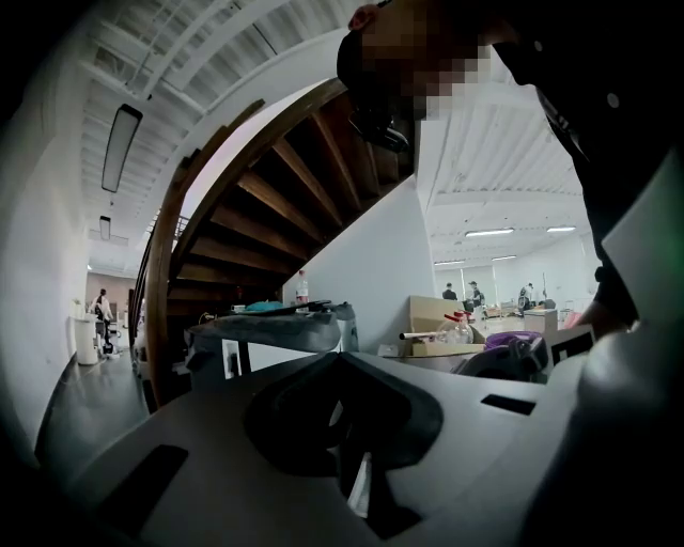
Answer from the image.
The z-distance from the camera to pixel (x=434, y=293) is 5 feet.
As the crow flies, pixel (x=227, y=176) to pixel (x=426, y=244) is 6 feet.
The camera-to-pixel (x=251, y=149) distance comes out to 2 feet.
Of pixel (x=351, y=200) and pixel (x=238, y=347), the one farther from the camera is pixel (x=351, y=200).
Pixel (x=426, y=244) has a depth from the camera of 5 feet.
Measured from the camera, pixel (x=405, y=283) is 5 feet away.
